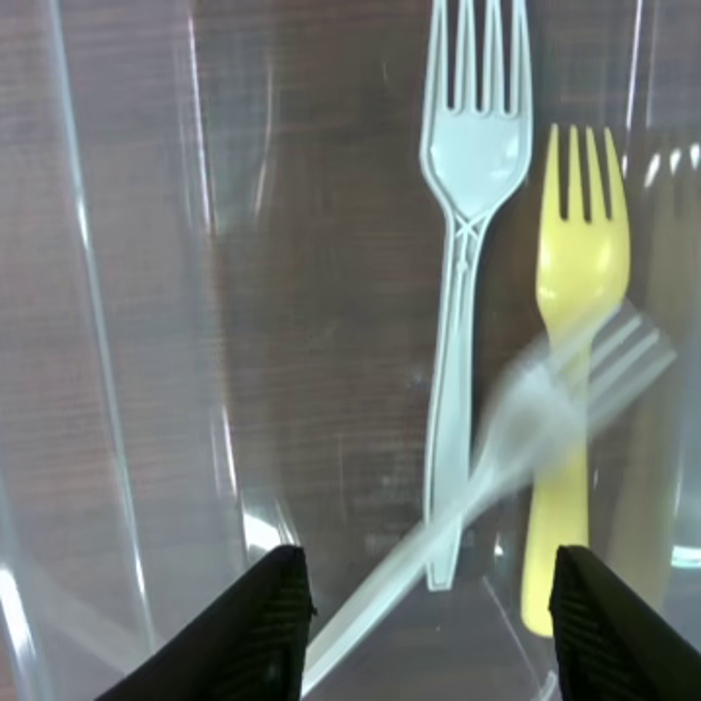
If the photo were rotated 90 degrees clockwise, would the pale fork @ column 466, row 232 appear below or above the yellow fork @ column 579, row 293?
above
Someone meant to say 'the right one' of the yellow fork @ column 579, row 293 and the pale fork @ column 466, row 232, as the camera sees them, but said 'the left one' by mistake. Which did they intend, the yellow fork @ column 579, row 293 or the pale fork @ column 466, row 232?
the yellow fork
